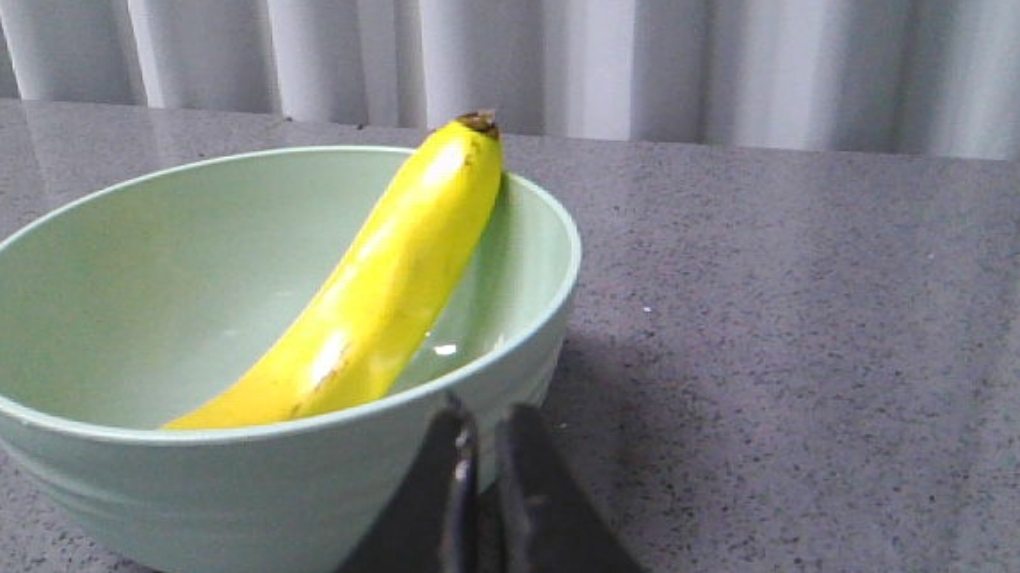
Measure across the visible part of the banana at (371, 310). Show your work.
True span ≈ 4.3 cm
Edges: (331, 273), (416, 352)
Span in pixels = √((416 - 331)² + (352 - 273)²) = 116 px
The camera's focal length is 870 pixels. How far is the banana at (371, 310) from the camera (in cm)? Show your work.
Distance from the camera = focal length × true span / span in pixels = 870 × 4.3 / 116 = 32.2 cm
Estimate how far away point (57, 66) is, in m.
0.814
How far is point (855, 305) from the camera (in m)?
0.429
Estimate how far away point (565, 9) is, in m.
0.657
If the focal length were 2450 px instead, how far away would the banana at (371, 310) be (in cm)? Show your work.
Distance from the camera = focal length × true span / span in pixels = 2450 × 4.3 / 116 = 90.8 cm
